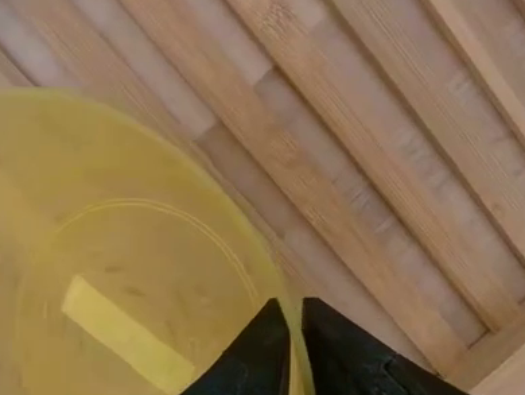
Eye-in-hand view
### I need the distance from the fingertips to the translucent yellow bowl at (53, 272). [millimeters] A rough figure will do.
85 mm.

